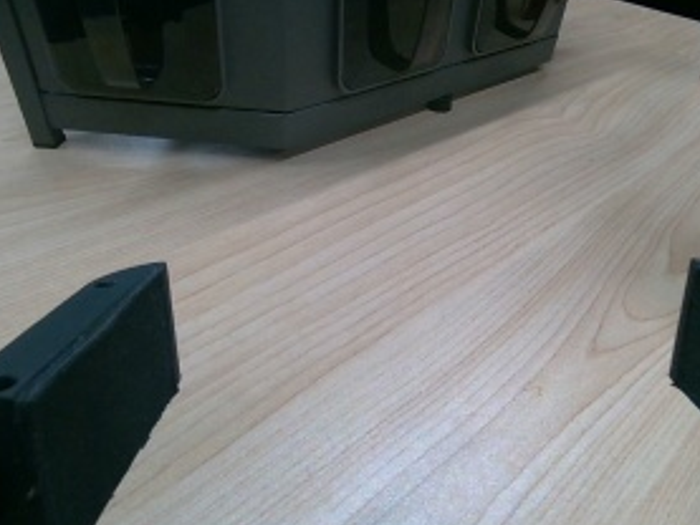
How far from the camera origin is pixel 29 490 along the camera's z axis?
6.3 centimetres

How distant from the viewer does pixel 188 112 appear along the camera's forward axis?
0.922 ft

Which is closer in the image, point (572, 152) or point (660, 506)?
point (660, 506)

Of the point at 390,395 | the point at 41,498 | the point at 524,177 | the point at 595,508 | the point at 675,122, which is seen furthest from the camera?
the point at 675,122

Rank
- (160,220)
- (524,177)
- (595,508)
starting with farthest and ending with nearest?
(524,177)
(160,220)
(595,508)

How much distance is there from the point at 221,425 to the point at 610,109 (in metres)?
0.346

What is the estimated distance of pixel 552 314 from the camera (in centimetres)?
22.2

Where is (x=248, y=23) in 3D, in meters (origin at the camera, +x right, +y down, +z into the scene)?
(-0.046, -0.109, 0.249)

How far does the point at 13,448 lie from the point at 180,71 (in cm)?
23.4

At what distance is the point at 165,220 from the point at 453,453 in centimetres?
16.6

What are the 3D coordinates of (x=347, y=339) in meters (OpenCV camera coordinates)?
(-0.001, 0.029, 0.207)

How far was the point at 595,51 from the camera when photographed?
48.0cm

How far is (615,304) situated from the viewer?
228 mm

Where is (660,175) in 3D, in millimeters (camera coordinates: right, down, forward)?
(183, -51, 314)

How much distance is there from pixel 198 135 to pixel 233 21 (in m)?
0.065

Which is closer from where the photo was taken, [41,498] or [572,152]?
[41,498]

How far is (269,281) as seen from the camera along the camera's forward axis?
0.230 meters

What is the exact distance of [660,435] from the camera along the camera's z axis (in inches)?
7.06

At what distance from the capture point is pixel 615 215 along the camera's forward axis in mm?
280

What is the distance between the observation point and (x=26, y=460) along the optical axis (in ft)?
0.204

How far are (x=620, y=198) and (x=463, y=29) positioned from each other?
141 millimetres

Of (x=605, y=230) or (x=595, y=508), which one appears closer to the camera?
(x=595, y=508)

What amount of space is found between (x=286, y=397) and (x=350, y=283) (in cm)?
6.1
